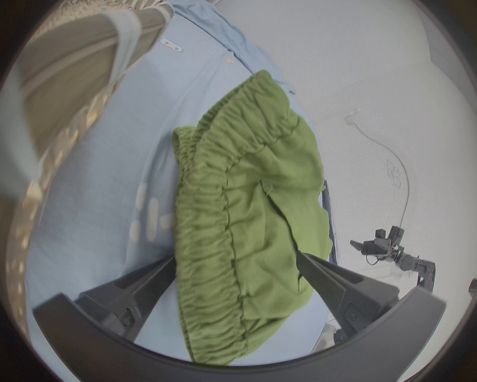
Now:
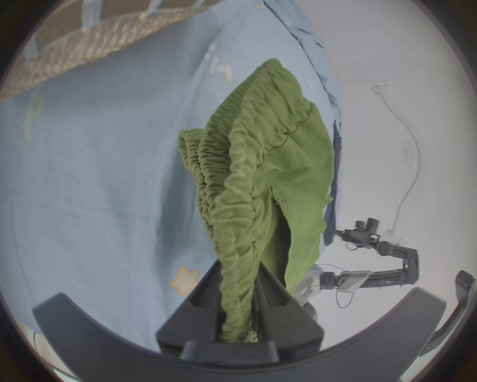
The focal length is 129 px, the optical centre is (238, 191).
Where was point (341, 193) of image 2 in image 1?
[337, 236]
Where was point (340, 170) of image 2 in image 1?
[331, 212]
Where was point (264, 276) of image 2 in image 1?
on the gripper
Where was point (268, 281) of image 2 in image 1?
on the gripper
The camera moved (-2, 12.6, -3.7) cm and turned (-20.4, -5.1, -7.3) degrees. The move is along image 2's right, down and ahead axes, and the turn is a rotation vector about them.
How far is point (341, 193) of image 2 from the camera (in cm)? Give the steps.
In image 1: (337, 236)
Lens distortion: too large to triangulate
Depth by eye ≈ 82.4 cm
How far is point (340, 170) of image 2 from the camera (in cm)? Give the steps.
In image 1: (331, 212)
Lens distortion: too large to triangulate
Depth by eye ≈ 84.3 cm
